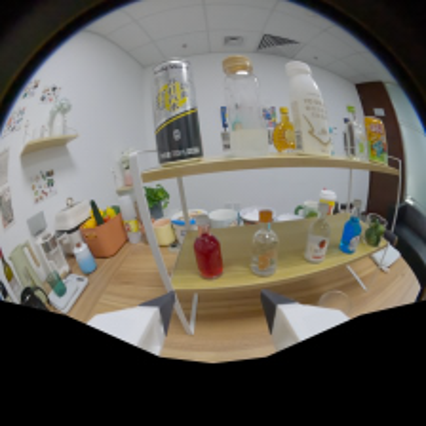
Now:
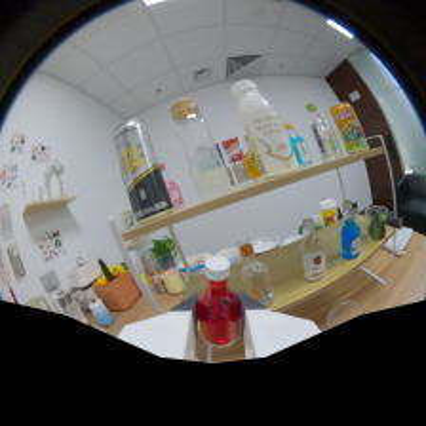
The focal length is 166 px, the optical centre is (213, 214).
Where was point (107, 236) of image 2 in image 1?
[101, 178]
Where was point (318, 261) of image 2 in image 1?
[322, 245]
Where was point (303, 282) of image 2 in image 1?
[302, 261]
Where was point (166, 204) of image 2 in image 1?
[198, 151]
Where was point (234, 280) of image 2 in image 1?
[235, 243]
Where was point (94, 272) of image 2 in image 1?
[82, 214]
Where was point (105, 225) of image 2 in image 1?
[101, 166]
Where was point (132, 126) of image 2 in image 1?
[178, 64]
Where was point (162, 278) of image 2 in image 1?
[154, 227]
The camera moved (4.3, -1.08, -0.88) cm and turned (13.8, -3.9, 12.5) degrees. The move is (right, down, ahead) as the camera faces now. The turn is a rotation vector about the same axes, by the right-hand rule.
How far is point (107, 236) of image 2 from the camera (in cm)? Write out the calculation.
Same point in image 1: (101, 178)
Lens distortion: too large to triangulate
Depth ~ 108.9 cm
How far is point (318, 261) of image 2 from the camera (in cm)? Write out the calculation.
Same point in image 1: (322, 245)
Lens distortion: too large to triangulate
Depth ~ 19.6 cm
